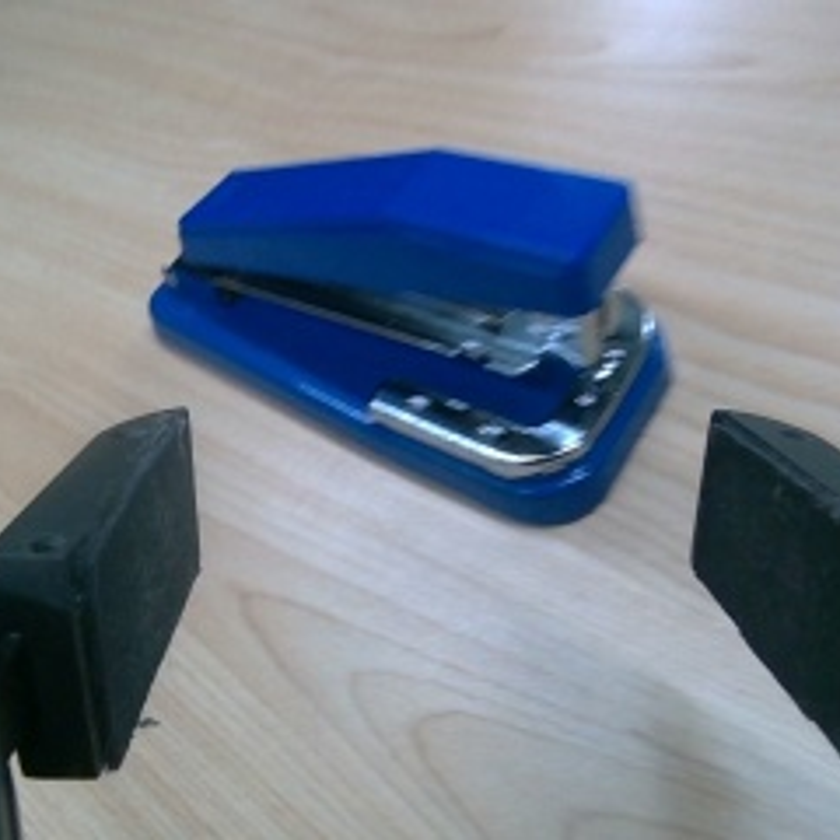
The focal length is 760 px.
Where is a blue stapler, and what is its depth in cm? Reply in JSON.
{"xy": [386, 281], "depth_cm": 15.2}
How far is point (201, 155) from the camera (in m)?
0.276
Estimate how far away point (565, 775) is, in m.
0.126
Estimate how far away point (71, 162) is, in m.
0.293
